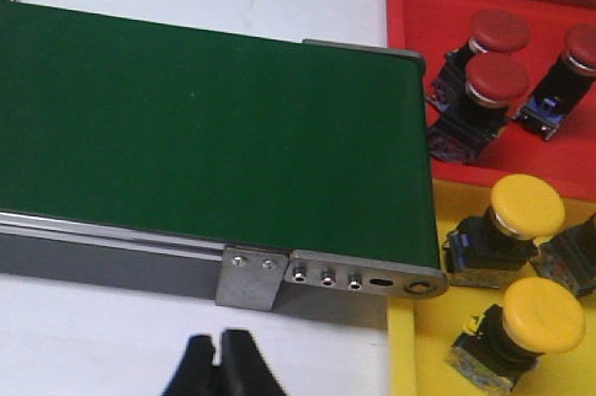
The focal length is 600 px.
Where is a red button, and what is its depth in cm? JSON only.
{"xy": [500, 31], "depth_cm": 38.7}
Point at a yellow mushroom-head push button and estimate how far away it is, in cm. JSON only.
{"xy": [538, 320], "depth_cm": 28.2}
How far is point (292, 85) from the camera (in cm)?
35.8
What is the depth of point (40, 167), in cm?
31.3
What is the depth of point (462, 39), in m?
0.496
